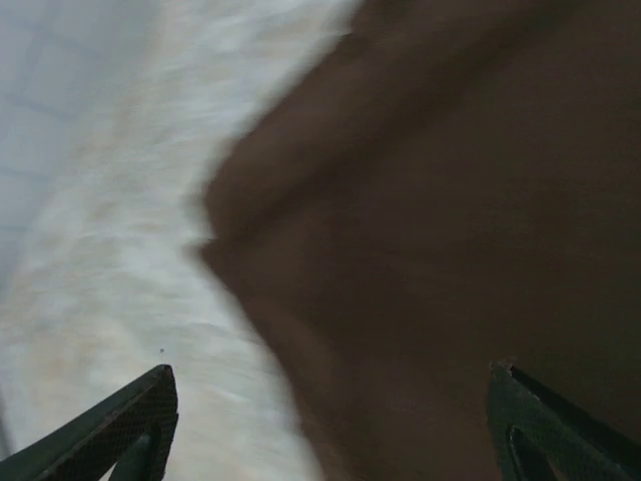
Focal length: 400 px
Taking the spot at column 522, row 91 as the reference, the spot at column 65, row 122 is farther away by 271 mm.
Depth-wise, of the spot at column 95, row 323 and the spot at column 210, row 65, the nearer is the spot at column 210, row 65.
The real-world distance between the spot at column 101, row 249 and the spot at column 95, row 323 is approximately 52 mm.
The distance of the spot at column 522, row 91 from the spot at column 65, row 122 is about 422 mm.
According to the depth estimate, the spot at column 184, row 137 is 240 mm from the camera.
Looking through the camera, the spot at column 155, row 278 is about 240 mm away.
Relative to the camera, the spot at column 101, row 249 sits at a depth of 281 mm.
